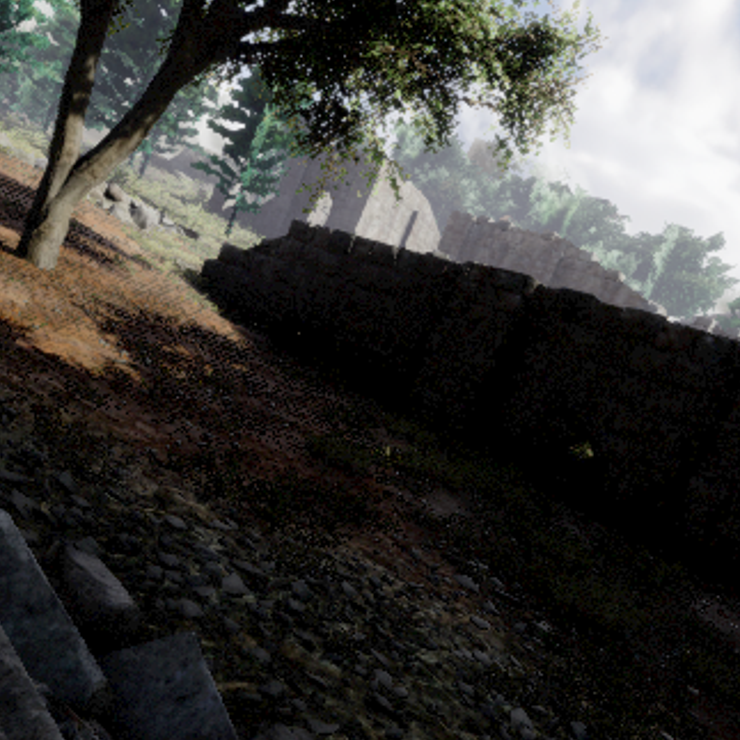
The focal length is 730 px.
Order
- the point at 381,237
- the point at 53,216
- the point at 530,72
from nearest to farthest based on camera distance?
the point at 53,216
the point at 530,72
the point at 381,237

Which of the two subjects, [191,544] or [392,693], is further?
[191,544]

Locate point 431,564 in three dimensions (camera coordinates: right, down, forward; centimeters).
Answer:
(55, 177, 645)

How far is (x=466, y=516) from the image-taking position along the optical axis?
8.53 m

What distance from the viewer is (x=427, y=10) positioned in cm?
1143

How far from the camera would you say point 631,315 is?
1213 cm

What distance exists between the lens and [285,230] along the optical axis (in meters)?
42.8

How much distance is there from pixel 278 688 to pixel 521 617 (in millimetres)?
3140

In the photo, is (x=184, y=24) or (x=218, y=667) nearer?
(x=218, y=667)

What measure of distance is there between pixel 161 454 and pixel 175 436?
0.59 m

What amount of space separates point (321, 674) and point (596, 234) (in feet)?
245

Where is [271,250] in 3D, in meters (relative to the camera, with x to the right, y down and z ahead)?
(-2.24, -2.52, 16.79)

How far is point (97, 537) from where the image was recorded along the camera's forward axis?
172 inches

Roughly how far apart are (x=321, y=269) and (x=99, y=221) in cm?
518

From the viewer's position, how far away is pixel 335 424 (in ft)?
33.1

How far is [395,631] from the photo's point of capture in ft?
16.1

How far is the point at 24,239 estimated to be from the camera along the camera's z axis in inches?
402

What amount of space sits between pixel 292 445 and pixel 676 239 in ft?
242

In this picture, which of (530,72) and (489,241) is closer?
(530,72)

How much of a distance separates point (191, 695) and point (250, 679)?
80 cm

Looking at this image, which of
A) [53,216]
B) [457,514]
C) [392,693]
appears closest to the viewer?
[392,693]

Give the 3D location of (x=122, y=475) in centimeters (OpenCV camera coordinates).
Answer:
(-190, 82, 542)

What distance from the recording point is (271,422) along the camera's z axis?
29.4 ft
